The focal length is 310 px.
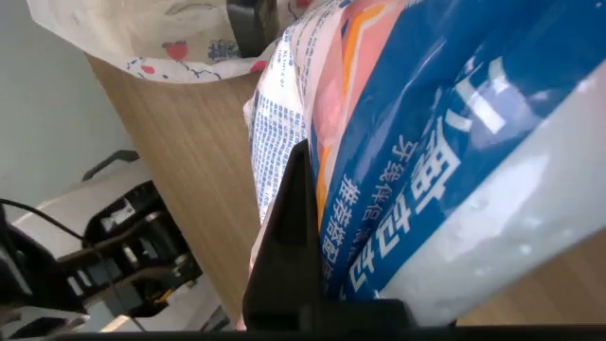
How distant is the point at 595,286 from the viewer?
35.5cm

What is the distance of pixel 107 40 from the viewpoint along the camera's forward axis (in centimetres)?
33.2

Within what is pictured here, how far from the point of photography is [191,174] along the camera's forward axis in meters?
0.35

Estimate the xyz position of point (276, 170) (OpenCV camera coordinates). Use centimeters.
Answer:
(-1.1, 0.1, 13.5)

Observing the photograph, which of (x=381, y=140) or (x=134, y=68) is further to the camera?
(x=134, y=68)

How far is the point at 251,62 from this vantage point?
354 mm

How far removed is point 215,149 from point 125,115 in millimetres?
114

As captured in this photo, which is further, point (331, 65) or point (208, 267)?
point (208, 267)

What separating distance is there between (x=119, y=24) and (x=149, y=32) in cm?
3.3

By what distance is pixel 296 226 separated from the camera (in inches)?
3.42

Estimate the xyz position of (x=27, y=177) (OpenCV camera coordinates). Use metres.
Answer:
(-0.979, 0.034, 1.096)

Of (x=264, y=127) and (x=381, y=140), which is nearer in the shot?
(x=381, y=140)

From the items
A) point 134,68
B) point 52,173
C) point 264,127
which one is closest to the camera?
point 264,127

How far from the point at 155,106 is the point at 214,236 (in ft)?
0.55

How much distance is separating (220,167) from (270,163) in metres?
0.23

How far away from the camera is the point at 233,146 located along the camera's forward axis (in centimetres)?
35.9

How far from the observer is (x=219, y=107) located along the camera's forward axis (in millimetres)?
368

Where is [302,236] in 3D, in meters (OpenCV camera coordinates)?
(0.000, 0.019, 0.085)

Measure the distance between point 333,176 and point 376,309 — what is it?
0.03 metres

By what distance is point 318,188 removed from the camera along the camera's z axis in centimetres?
8.6

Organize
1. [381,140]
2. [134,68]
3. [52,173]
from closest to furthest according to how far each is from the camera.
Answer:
[381,140]
[134,68]
[52,173]

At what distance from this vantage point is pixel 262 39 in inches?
13.60
